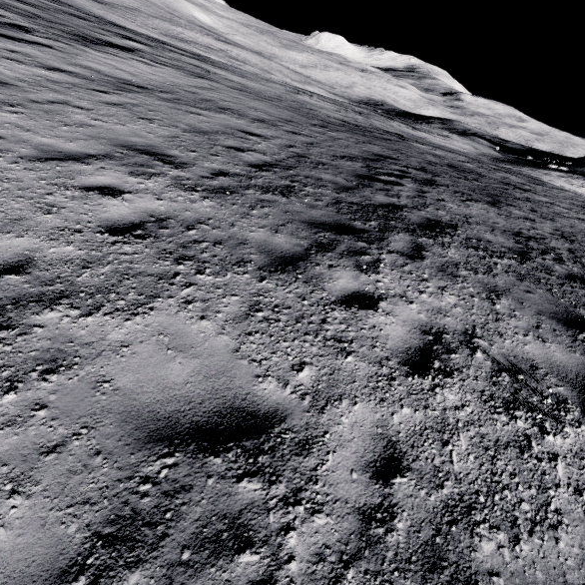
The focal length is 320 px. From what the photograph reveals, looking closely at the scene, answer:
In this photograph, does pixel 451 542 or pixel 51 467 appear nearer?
pixel 51 467

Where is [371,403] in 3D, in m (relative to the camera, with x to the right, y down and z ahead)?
(0.76, 1.08, 3.12)

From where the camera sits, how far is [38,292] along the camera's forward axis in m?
3.13

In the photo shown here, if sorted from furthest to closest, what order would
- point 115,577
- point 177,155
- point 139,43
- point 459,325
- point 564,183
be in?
point 564,183, point 139,43, point 177,155, point 459,325, point 115,577

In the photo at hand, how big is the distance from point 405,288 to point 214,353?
9.77ft

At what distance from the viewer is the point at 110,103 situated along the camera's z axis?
25.9 feet

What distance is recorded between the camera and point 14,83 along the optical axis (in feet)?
23.0

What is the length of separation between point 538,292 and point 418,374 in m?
3.83

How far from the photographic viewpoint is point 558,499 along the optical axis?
287 centimetres

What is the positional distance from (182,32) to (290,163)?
75737 millimetres

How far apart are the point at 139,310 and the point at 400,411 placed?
2.80 meters

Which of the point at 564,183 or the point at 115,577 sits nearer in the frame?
the point at 115,577

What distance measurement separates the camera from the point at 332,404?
301 centimetres

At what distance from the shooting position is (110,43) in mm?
13899

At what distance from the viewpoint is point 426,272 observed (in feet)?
17.0

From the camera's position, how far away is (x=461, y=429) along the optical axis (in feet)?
10.3

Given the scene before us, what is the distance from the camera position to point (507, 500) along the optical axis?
9.02 ft

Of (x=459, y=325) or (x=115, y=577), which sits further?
(x=459, y=325)

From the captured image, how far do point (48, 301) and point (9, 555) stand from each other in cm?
208

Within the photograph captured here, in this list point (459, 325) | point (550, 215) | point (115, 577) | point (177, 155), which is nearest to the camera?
point (115, 577)

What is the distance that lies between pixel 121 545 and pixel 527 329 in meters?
5.26

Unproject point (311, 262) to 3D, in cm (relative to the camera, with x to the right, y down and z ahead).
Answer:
(28, -45, 467)

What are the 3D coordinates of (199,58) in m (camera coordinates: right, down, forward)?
(-5.71, -14.28, 19.25)
